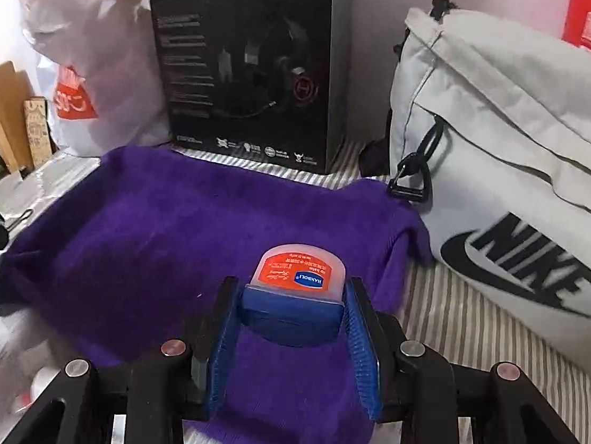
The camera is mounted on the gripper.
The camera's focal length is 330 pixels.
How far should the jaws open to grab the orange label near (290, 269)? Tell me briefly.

roughly 1.3 cm

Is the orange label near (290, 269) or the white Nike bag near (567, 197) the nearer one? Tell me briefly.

That's the orange label.

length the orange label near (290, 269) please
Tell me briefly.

close to 2.4 cm

